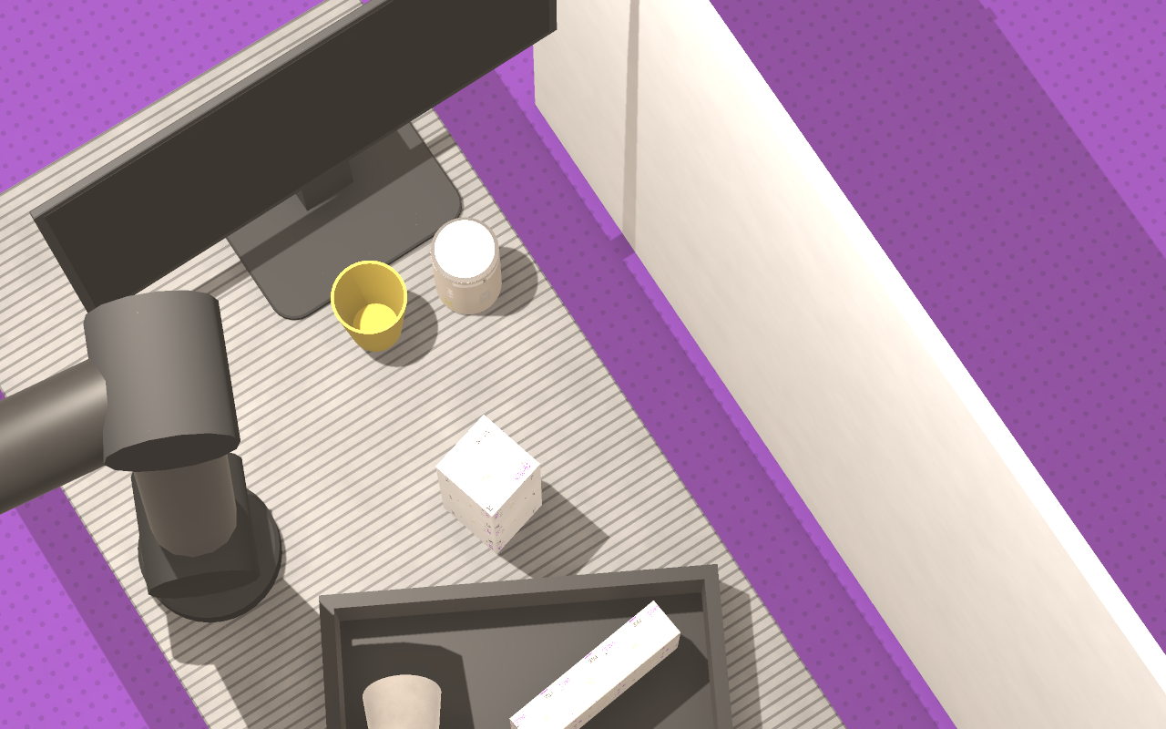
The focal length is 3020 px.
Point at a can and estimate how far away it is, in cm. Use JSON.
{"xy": [466, 265], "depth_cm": 289.8}
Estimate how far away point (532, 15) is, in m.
2.89
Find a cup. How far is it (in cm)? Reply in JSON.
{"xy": [370, 303], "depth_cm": 300.9}
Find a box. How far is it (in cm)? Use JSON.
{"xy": [490, 484], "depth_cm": 277.9}
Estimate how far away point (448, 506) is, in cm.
293.0
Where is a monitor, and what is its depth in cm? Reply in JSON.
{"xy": [294, 159], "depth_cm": 283.9}
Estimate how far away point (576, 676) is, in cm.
282.6
